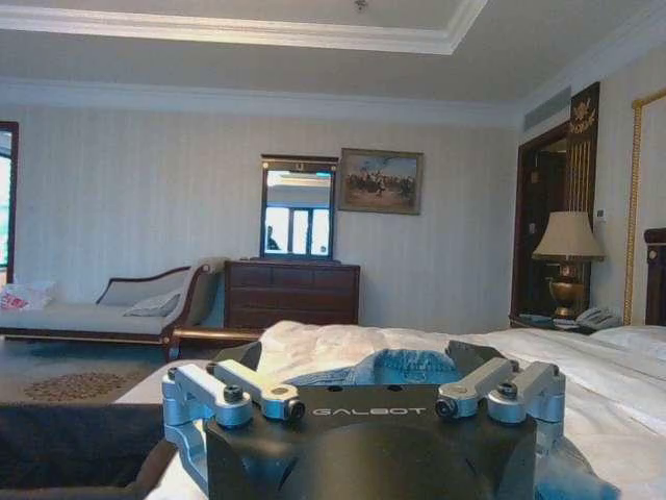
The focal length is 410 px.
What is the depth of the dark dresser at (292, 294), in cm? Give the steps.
True span ≈ 112.8 cm
Endpoints: (225, 293), (358, 296)
Span in the image = √((358 − 225)² + (296 − 293)²) = 133 px
Distance from the camera = focal length × true span ÷ span in the image = 410 × 112.8 ÷ 133 = 347.7 cm
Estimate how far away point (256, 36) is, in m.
2.95
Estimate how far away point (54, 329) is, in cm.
314.8
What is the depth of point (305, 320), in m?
3.48
